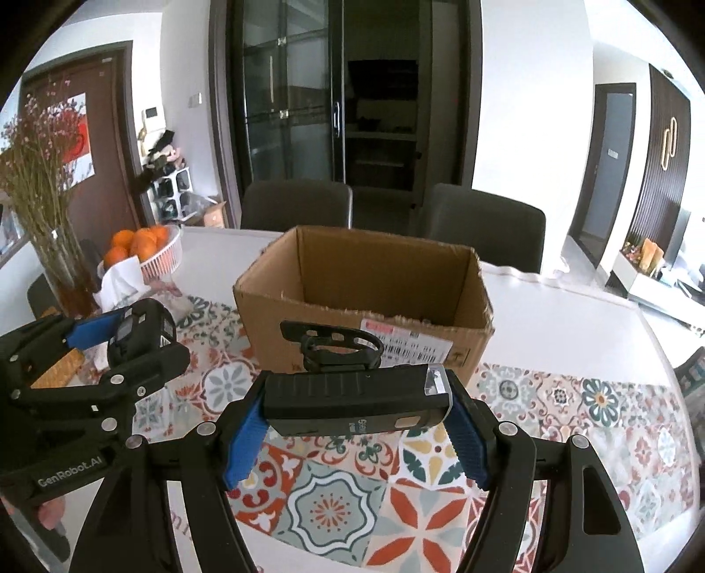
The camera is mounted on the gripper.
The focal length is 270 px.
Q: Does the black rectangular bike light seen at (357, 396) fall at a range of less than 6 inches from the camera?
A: Yes
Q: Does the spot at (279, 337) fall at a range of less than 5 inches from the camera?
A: No
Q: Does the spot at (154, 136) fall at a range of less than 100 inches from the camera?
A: Yes
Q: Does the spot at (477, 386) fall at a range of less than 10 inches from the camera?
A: No
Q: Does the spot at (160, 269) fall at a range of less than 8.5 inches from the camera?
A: No
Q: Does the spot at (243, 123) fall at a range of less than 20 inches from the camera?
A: No
